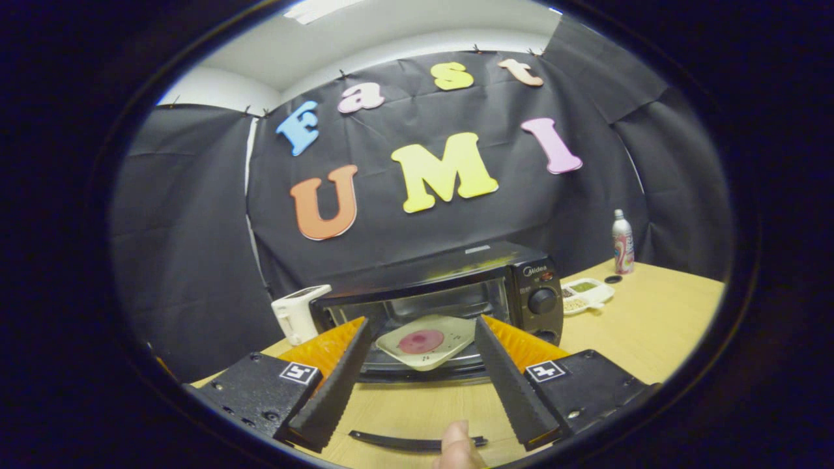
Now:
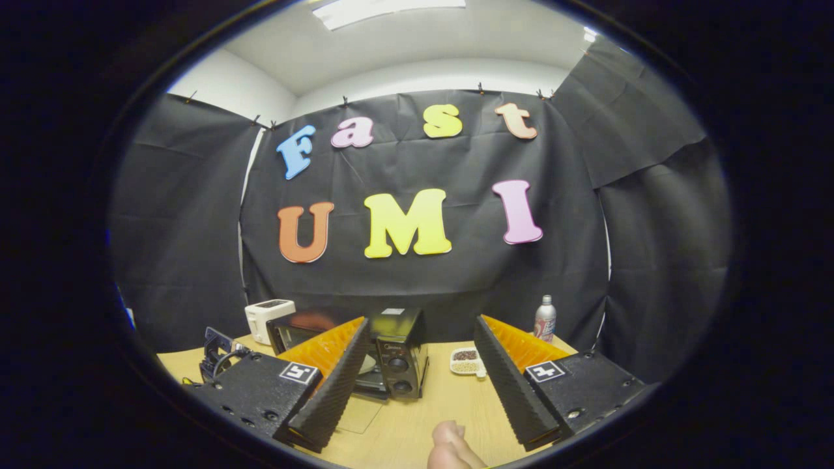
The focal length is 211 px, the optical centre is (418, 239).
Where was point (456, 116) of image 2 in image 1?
[463, 70]
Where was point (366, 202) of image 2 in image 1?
[393, 156]
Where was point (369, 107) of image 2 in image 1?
[370, 74]
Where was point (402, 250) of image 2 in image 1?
[447, 196]
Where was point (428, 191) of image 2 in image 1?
[458, 135]
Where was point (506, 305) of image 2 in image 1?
[563, 241]
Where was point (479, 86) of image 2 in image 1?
[475, 47]
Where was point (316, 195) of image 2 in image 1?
[334, 162]
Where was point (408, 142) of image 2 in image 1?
[423, 97]
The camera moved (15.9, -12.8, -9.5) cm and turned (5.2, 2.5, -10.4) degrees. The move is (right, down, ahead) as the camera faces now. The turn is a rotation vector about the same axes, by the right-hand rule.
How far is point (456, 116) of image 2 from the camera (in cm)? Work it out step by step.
Same point in image 1: (463, 70)
Lens distortion: too large to triangulate
Depth by eye ≈ 90.2 cm
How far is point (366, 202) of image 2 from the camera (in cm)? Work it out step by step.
Same point in image 1: (393, 156)
Lens distortion: too large to triangulate
Depth by eye ≈ 88.4 cm
